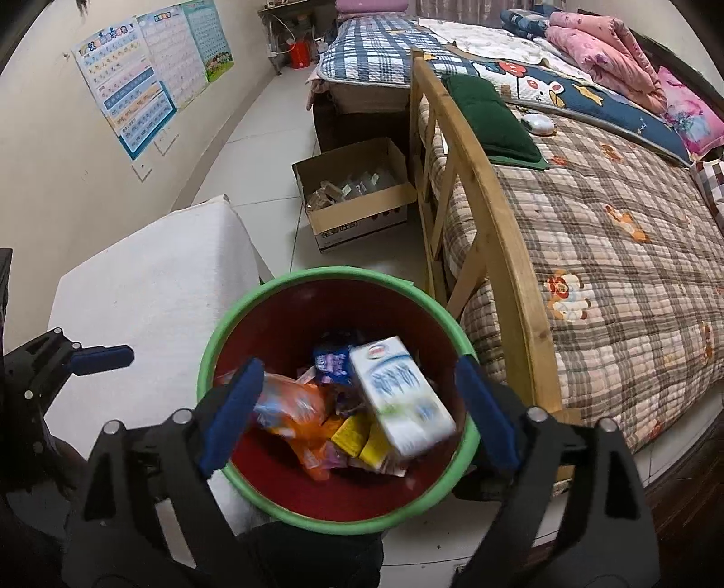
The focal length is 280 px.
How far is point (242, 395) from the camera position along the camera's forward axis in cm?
8.9

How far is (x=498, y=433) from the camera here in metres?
0.07

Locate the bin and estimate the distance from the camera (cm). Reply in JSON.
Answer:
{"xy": [337, 520], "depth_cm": 16.4}

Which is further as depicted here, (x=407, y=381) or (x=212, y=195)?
(x=212, y=195)

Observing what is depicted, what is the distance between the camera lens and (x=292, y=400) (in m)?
0.22

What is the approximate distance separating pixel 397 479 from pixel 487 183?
0.31 meters

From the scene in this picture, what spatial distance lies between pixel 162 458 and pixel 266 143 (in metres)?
1.53

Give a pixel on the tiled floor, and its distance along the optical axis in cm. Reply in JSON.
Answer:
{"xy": [267, 136], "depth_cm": 131.4}

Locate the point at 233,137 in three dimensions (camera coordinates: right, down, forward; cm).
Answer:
(-76.2, -88.0, 137.7)

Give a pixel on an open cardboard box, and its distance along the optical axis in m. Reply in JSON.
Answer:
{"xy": [358, 213], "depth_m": 0.691}

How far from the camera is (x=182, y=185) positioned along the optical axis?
104.1 cm

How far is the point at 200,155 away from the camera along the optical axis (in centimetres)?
115.5

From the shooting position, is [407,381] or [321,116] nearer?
[407,381]

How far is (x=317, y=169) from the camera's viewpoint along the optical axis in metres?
0.75

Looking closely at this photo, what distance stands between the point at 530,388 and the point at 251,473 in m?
0.24

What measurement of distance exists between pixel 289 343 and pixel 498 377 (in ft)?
0.78

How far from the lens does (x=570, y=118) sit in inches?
21.65

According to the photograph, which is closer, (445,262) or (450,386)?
(450,386)

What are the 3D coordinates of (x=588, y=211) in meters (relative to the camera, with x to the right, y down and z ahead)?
(0.414, -0.134, 0.366)

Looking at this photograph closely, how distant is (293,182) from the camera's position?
42.26 inches
